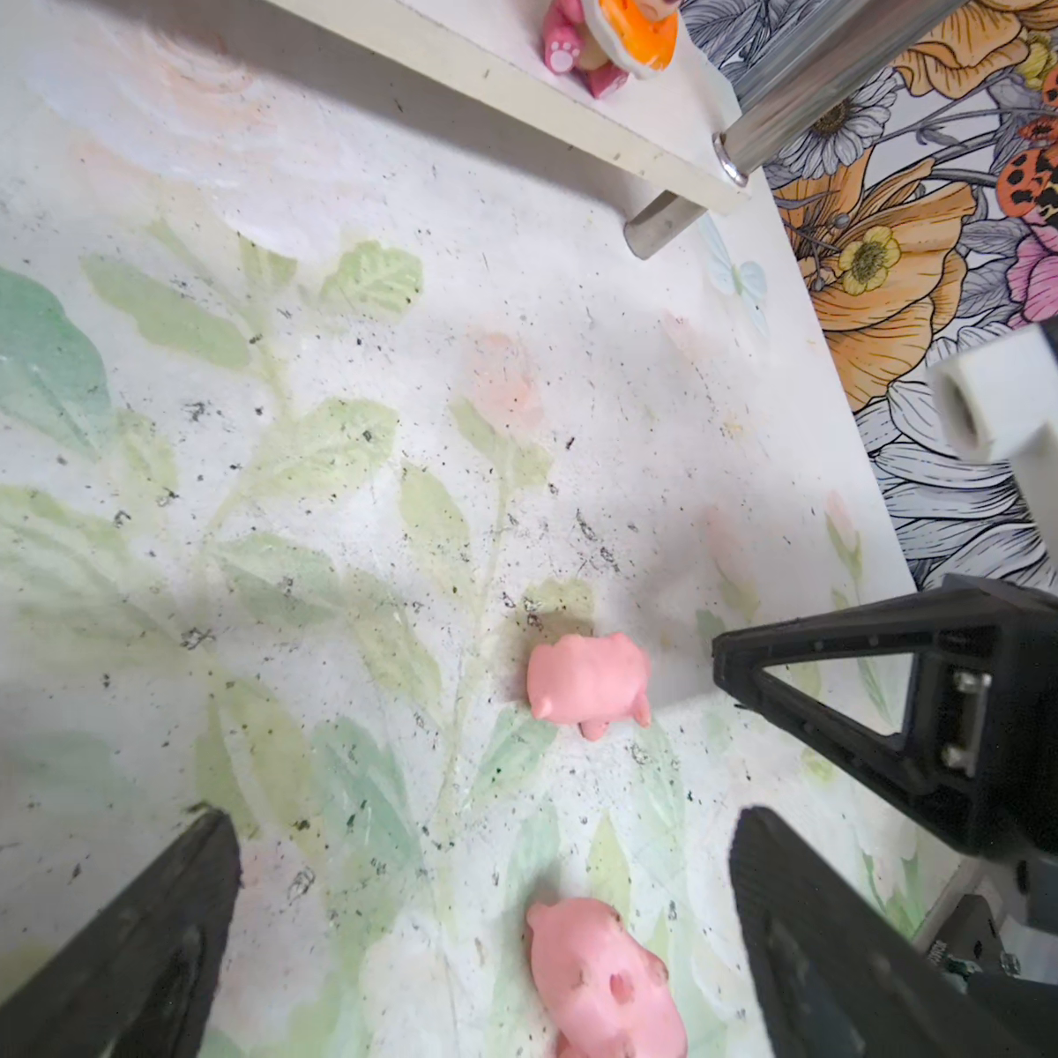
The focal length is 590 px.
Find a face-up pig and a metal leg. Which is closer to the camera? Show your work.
Face-up pig: at (602, 982), depth ~ 16.0 cm
Metal leg: at (849, 38), depth ~ 27.1 cm
Comparison: 16.0 < 27.1
Answer: face-up pig
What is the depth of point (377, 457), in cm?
19.8
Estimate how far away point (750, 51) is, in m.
0.674
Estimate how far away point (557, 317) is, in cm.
29.1
